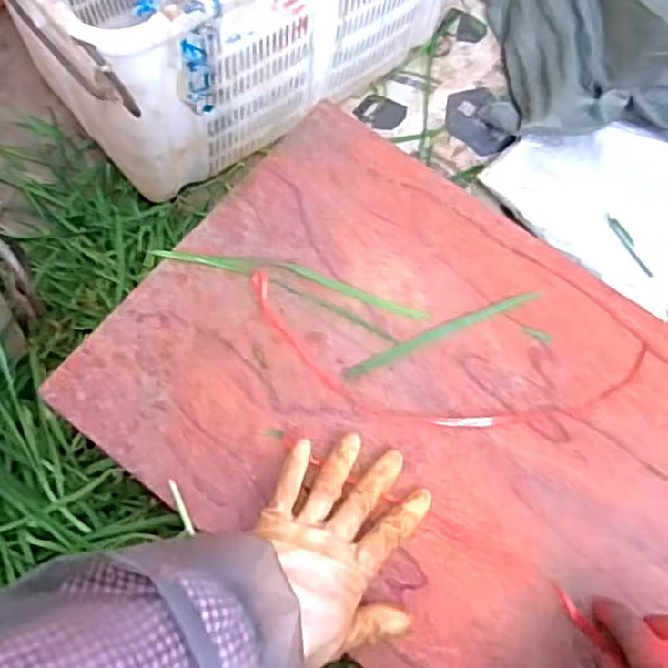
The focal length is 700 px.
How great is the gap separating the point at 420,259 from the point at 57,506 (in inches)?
14.93

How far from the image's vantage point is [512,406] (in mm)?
591

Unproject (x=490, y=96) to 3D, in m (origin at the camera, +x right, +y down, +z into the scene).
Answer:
(0.259, -0.398, 1.162)

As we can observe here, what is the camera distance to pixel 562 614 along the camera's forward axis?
53.5 centimetres

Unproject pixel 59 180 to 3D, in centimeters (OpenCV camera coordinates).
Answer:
(-43.5, -24.4, 105.2)

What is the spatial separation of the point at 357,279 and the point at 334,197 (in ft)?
0.28

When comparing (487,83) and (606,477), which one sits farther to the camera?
(487,83)

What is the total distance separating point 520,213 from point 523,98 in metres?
0.21

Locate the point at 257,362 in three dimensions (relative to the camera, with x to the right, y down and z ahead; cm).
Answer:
(-6.4, 2.2, 56.3)

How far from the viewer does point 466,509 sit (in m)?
0.56

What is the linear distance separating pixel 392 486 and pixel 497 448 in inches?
3.70

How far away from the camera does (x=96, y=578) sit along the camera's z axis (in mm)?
420

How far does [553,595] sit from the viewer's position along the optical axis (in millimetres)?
538

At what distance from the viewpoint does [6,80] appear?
43.77 inches

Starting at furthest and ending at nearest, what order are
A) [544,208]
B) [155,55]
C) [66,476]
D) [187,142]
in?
[544,208] → [187,142] → [155,55] → [66,476]

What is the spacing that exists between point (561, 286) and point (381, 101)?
24.80 inches

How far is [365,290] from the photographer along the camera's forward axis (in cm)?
60.3

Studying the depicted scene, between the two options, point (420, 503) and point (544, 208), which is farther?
point (544, 208)

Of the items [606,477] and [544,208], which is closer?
[606,477]

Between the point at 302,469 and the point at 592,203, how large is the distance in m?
0.80

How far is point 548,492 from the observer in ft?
1.86

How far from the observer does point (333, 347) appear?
22.77 inches

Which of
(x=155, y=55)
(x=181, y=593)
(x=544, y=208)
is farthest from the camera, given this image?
(x=544, y=208)
